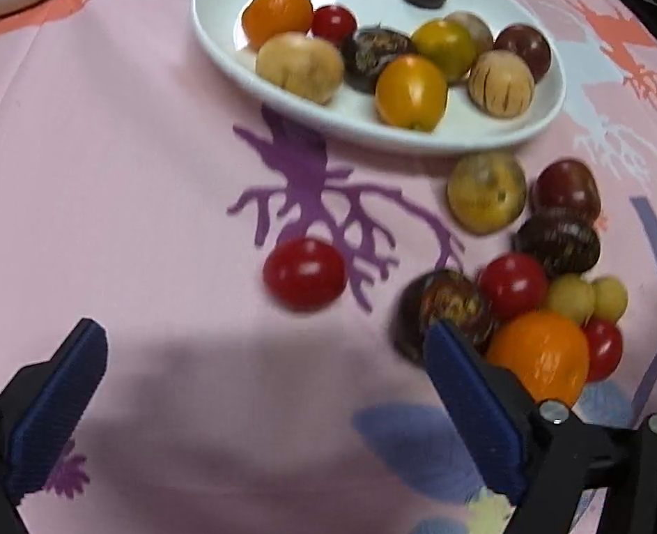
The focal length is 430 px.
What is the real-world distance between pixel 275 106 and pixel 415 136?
0.216 feet

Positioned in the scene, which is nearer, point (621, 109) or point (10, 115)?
point (10, 115)

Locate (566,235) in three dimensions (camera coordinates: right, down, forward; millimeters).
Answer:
(109, -10, 173)

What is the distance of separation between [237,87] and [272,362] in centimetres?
15.5

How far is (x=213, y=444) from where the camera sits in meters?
0.15

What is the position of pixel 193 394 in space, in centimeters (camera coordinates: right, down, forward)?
(-5.0, 5.0, 15.3)

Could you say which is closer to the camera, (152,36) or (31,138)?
(31,138)

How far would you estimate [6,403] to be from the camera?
0.07 meters

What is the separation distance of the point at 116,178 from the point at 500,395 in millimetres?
185

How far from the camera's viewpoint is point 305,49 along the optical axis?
18.7 cm

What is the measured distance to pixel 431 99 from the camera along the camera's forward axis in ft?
0.63

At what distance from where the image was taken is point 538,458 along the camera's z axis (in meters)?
0.07

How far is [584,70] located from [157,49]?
1.129 ft

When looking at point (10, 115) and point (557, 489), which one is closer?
point (557, 489)

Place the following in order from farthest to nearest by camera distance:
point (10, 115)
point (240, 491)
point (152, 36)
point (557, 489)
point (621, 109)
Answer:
1. point (621, 109)
2. point (152, 36)
3. point (10, 115)
4. point (240, 491)
5. point (557, 489)

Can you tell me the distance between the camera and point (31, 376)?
7.7 cm

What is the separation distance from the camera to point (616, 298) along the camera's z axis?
0.18 m

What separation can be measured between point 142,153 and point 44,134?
0.06 meters

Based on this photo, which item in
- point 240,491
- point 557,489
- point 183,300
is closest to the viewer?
point 557,489

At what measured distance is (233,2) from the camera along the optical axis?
0.25 metres

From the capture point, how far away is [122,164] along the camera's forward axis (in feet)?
0.62

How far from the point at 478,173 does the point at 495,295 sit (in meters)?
0.06

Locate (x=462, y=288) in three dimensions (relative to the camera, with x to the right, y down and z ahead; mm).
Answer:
(54, 10, 168)
